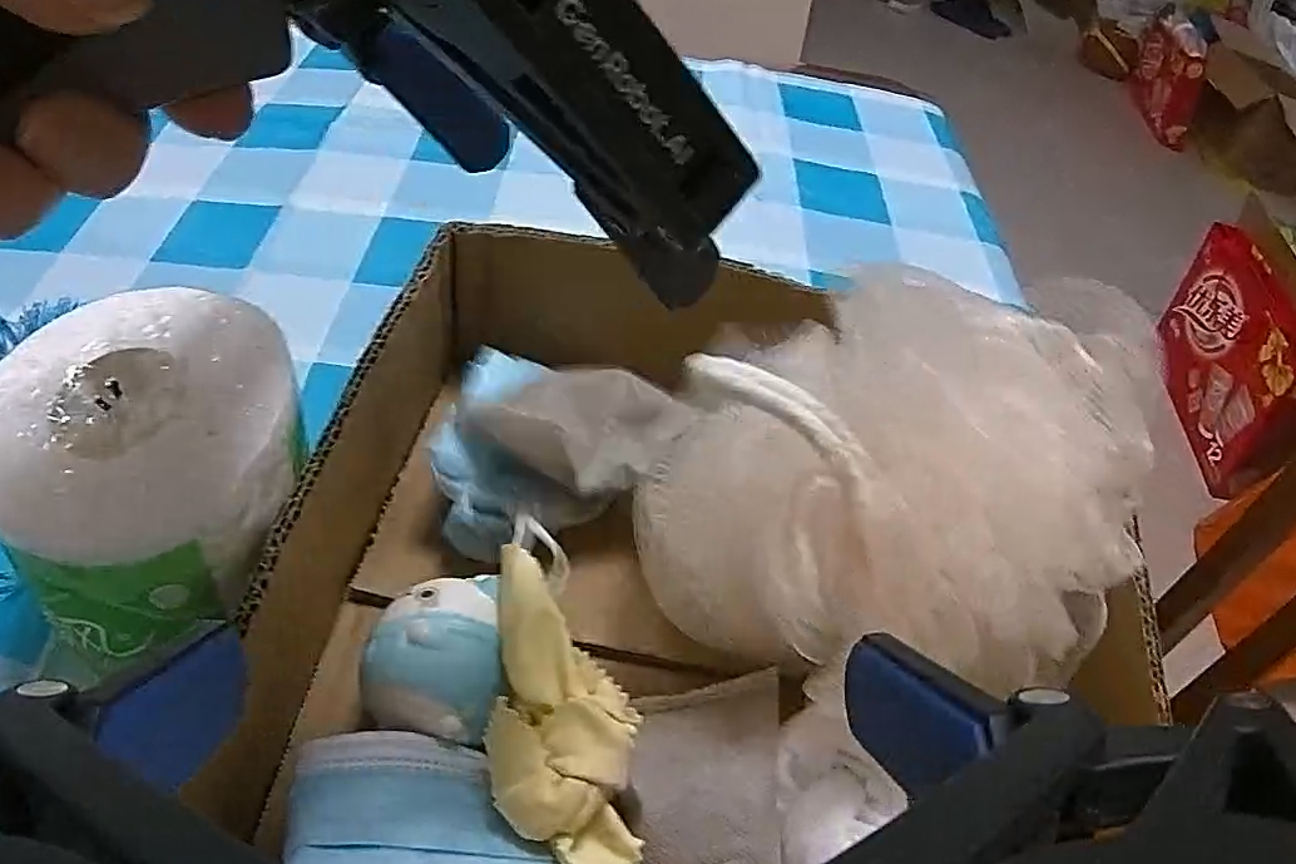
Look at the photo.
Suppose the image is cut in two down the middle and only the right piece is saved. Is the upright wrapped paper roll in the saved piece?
no
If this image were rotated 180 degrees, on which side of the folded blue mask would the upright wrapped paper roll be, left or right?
right
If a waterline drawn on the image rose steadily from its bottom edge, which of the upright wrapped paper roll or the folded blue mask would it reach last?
the upright wrapped paper roll
